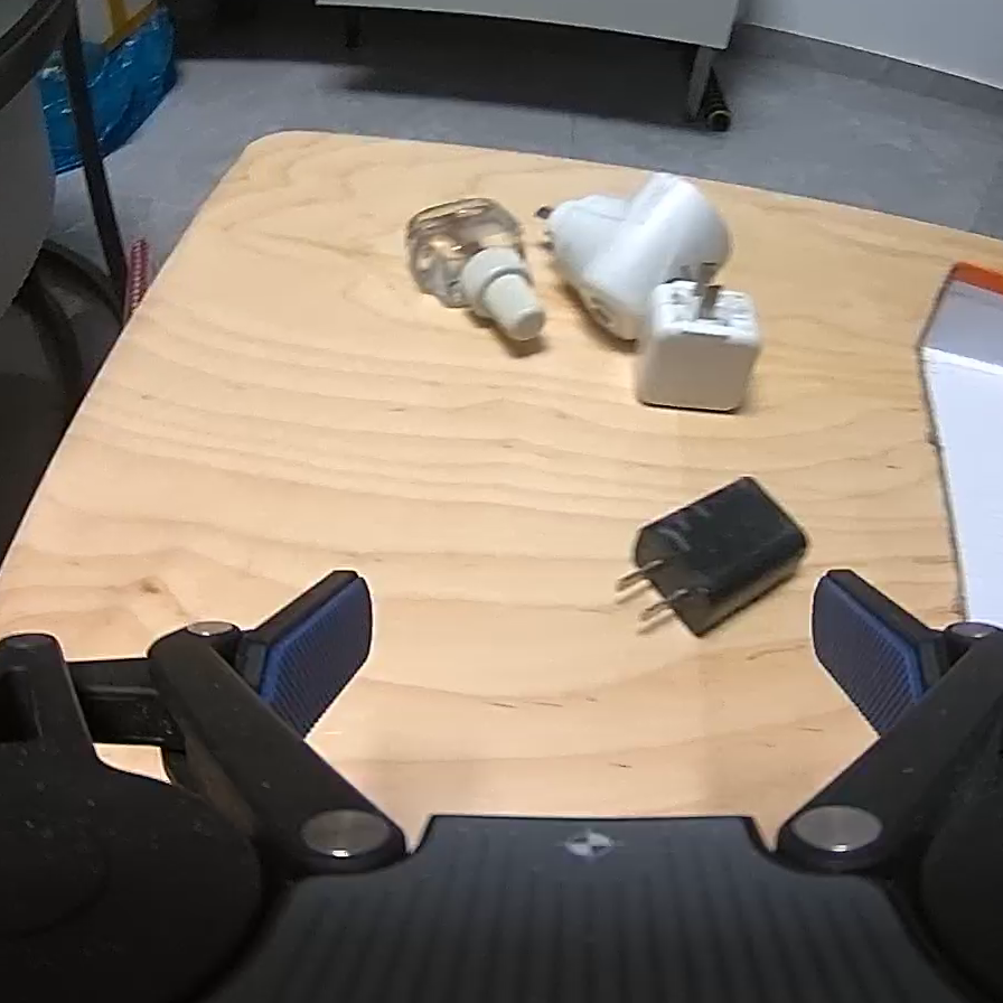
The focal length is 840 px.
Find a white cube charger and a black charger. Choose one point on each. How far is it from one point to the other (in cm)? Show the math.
White cube charger: pixel (696, 363), depth ~ 28.9 cm
Black charger: pixel (719, 553), depth ~ 23.7 cm
Offset across the image ~ 5.7 cm
Depth offset = 28.9 - 23.7 = 5.2 cm
Total distance = sqrt(offset across the image**2 + depth offset**2) = sqrt(5.7**2 + 5.2**2) = 7.7 cm
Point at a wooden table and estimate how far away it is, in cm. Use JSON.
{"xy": [329, 436], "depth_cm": 27.0}
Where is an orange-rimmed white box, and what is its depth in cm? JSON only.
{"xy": [1002, 413], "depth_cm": 32.8}
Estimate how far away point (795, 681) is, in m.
0.23
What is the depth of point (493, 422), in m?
0.29
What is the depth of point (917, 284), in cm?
38.8
